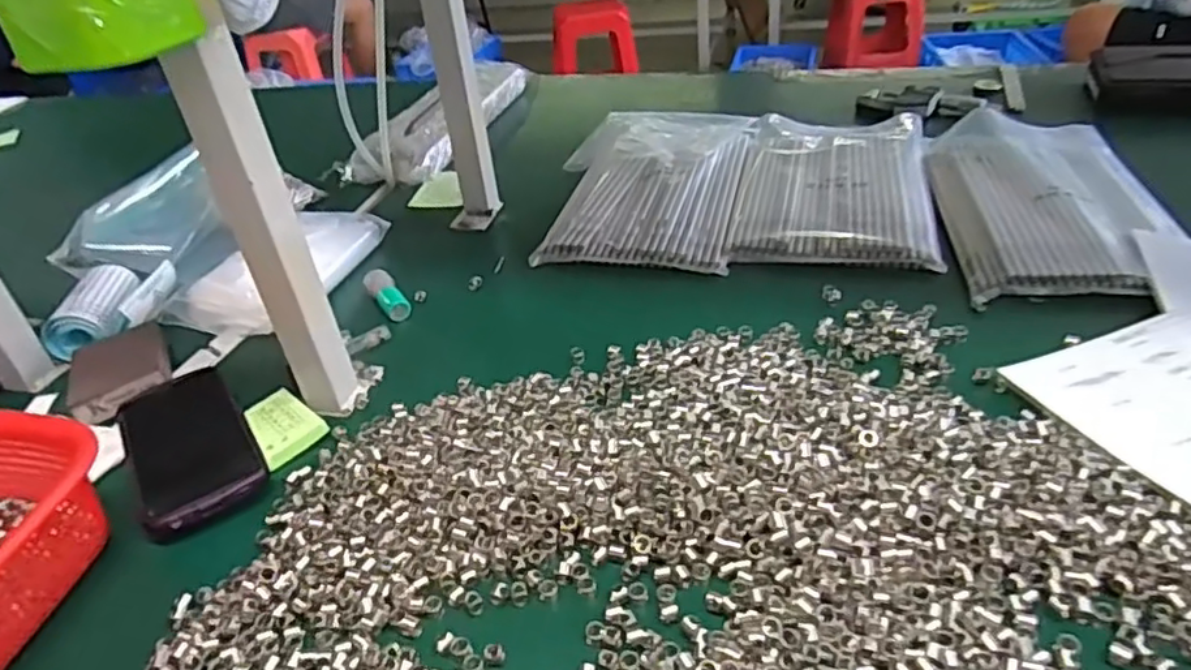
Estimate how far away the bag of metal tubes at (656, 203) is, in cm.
83.5
